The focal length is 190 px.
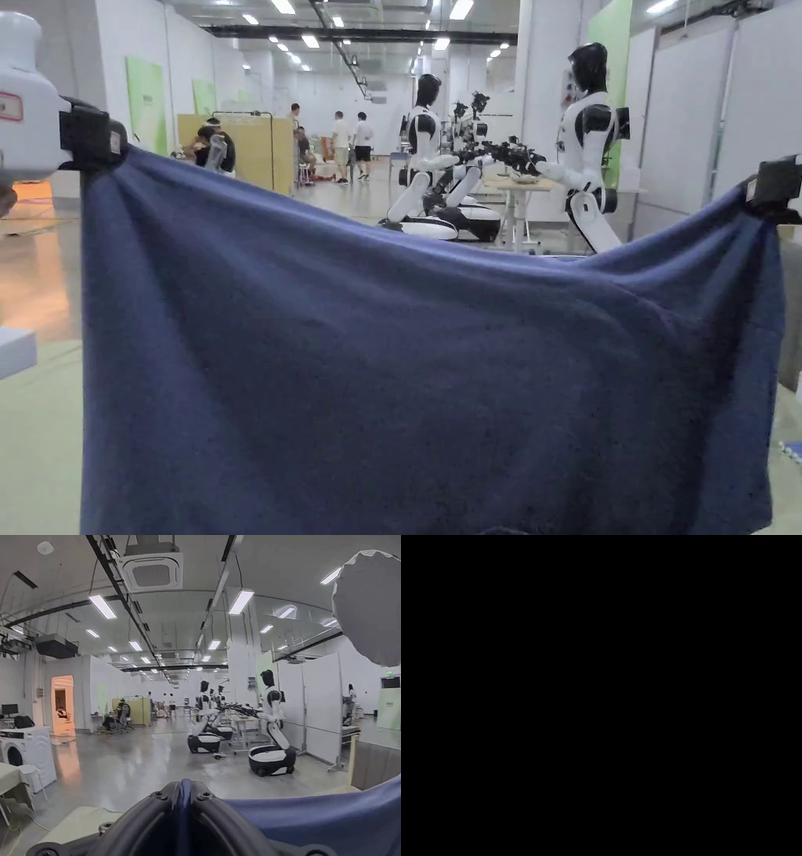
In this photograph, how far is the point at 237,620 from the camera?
634.8 centimetres

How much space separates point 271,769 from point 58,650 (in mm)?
7307

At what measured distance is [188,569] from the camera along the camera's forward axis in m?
5.093

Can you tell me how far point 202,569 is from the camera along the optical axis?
16.771ft

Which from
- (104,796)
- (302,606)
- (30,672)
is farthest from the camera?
(302,606)

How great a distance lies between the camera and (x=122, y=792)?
6.657 ft

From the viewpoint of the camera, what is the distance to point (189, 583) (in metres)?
5.880

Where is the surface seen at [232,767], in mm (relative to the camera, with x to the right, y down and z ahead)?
(553, 1220, 2957)

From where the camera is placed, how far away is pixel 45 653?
5.069 metres

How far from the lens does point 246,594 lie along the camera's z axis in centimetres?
370.6

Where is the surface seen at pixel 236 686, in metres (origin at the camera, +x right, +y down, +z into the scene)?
(1.222, -0.310, 6.272)

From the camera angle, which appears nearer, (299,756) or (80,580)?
(299,756)

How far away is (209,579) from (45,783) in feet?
22.791

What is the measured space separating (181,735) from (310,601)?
785.1cm

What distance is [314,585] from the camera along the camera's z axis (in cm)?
543.2

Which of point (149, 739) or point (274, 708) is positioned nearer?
point (274, 708)

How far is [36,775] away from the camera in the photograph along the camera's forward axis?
1.531 metres

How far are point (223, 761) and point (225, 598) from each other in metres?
5.882

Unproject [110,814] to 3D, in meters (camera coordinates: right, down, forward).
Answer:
(-0.534, 0.725, 0.884)

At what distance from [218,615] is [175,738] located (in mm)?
5091

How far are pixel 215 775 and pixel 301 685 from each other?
240.8 centimetres

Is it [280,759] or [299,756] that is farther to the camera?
[299,756]

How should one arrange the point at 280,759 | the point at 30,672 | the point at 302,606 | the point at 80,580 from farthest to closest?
the point at 302,606, the point at 30,672, the point at 80,580, the point at 280,759
